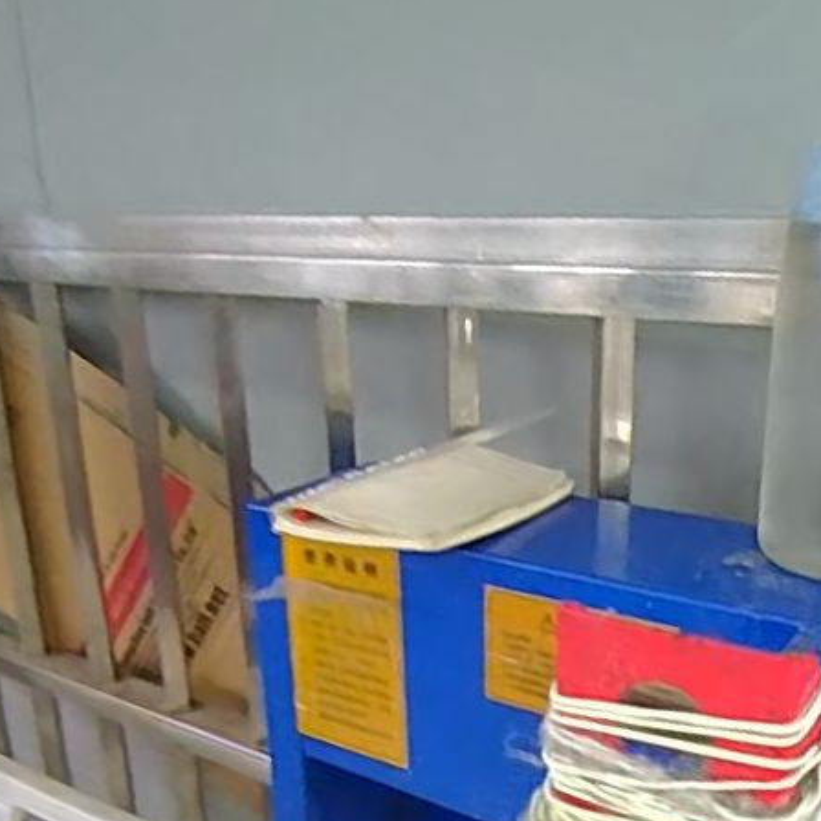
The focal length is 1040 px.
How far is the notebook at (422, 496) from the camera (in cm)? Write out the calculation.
Endpoints: (275, 526), (572, 481)
Real size ≈ 15.7 cm
Size in the image = √((572 − 275)² + (526 − 481)²) = 300 px
Distance from the camera = focal length × real size / size in the image = 1040 × 15.7 / 300 = 54.4 cm
